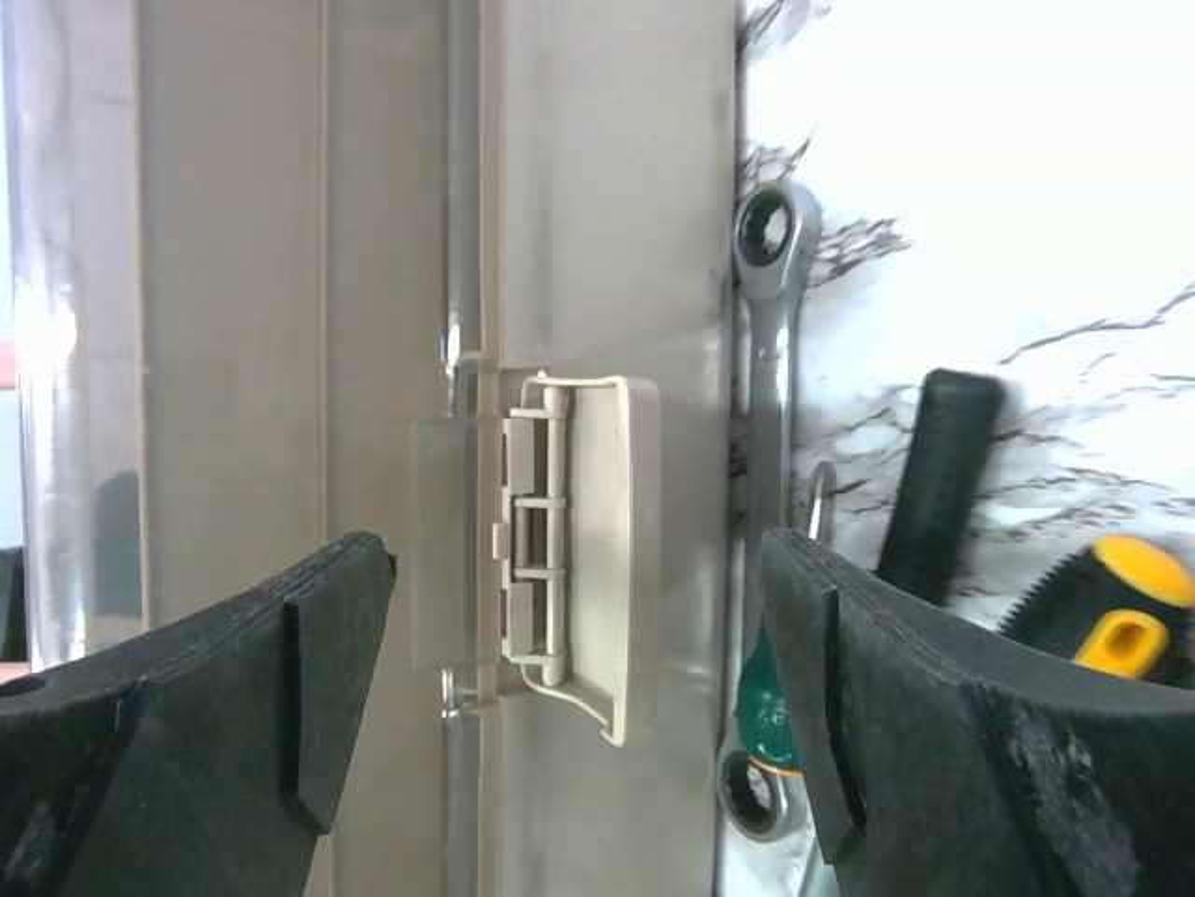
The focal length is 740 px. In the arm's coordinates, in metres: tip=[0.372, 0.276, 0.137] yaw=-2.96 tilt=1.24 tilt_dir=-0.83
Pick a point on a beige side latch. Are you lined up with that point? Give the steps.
Beige side latch: at (559, 559)
Where the gripper would land if lowered straight down: (900, 530)
Offset right in the image ≈ -0.049 m
Offset up in the image ≈ -0.007 m
Image right, in the arm's axes = (cos(yaw), sin(yaw)) = (cos(-2.96), sin(-2.96)) = (-0.984, -0.181)
Image up, in the arm's axes = (-sin(yaw), cos(yaw)) = (0.181, -0.984)
Move = offset right × image right + offset up × image up = -0.049 × (-0.984, -0.181) + (-0.007) × (0.181, -0.984) = (0.047, 0.016) m
Goal = tip + move = (0.372, 0.276) + (0.047, 0.016) = (0.419, 0.292) m
Distance to move = √(0.047² + 0.016²) = 0.050 m
Lined up (within 0.02 m)? 0.050 ≥ 0.02, so no
